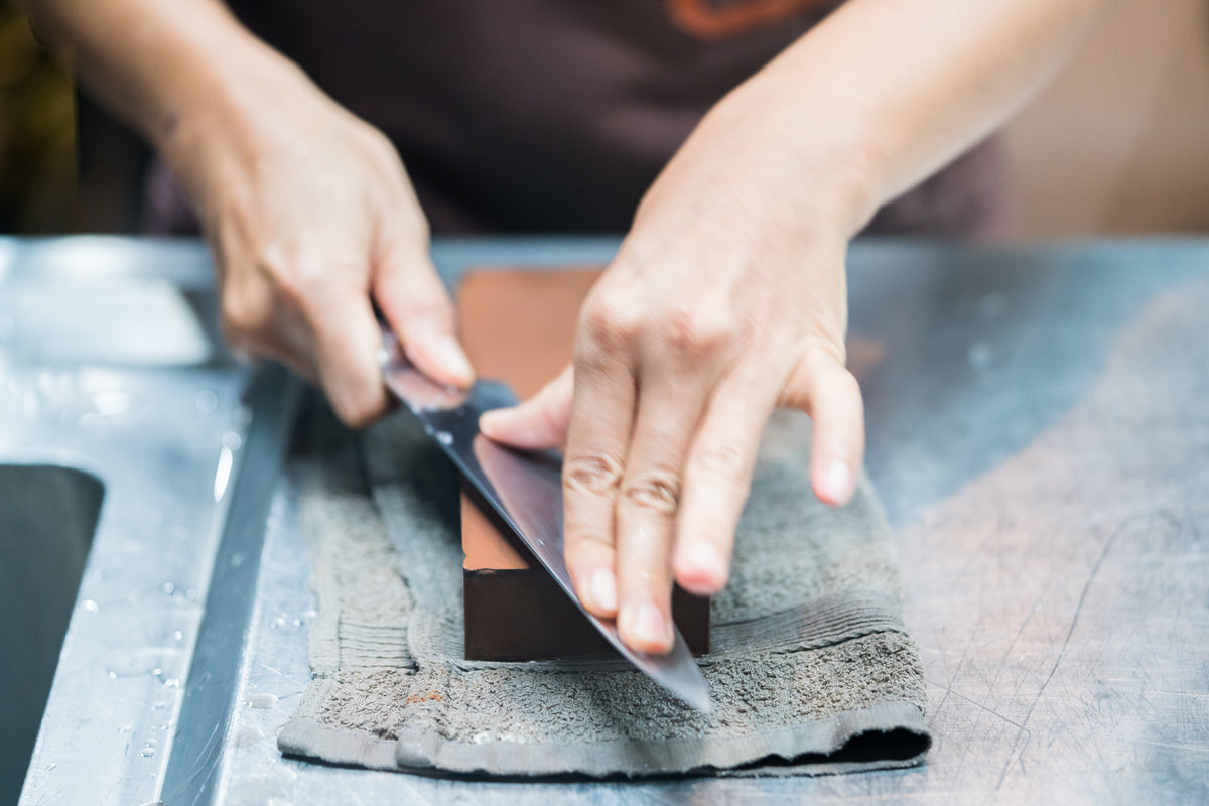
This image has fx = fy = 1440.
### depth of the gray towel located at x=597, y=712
Roughly 37.7 centimetres from the viewpoint.

